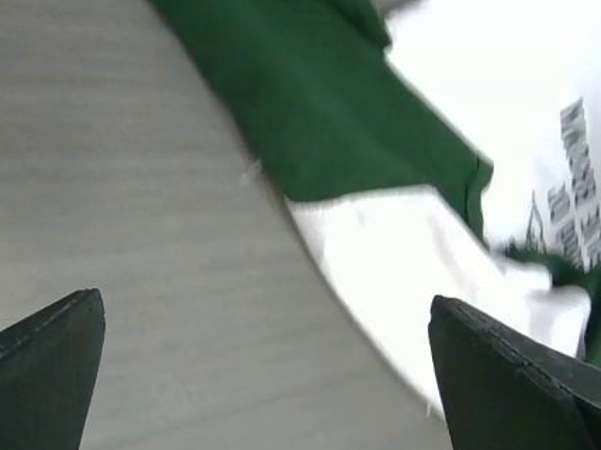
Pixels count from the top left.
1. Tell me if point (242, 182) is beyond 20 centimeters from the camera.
Yes
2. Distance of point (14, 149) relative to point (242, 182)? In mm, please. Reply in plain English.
A string stretched from point (242, 182) to point (14, 149) would measure 121 millimeters.
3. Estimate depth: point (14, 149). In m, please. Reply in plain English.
The camera is separated from point (14, 149) by 0.269 meters.
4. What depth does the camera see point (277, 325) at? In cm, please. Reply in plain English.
The camera is separated from point (277, 325) by 36.9 centimeters.
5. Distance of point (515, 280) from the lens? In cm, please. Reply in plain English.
Point (515, 280) sits 48.2 centimeters from the camera.
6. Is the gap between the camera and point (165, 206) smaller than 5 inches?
No
